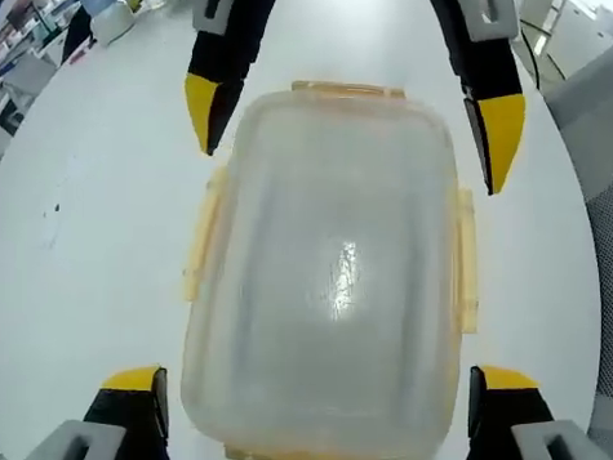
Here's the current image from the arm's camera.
Operator: Depth estimate for the spot at <510, 272>, please.
Robot: around 15.3 centimetres
Operator: Find the distance between the spot at <154, 284> and the camera.
Robot: around 18.7 centimetres
Operator: nearer the camera? the spot at <421, 184> or the spot at <156, 199>
Robot: the spot at <421, 184>
